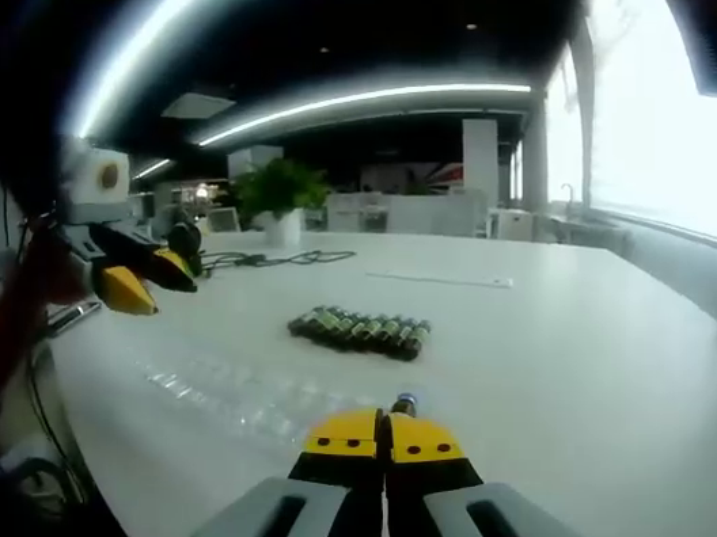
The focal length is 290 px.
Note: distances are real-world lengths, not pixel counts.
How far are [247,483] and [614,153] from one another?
238.8cm

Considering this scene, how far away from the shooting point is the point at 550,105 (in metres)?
2.71

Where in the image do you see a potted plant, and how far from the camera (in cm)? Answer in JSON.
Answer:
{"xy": [276, 198], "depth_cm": 92.9}

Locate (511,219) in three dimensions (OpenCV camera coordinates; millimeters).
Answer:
(1491, -497, 2503)

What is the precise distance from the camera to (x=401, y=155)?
5152 mm

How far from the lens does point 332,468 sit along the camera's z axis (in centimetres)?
6.7

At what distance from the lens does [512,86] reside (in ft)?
10.21

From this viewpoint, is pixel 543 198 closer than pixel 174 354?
No

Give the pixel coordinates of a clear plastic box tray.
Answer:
(215, 393)

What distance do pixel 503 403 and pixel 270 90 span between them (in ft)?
15.40

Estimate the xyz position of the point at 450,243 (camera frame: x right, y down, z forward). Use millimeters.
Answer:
(318, -89, 960)

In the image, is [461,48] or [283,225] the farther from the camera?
[461,48]

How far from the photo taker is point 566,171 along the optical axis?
2423mm

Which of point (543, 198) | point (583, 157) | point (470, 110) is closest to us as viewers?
point (583, 157)

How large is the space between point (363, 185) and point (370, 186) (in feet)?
0.45

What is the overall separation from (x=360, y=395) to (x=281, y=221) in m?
0.87

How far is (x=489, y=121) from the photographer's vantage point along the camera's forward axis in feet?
14.44

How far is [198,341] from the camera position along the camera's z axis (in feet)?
1.09

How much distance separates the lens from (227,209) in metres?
3.13
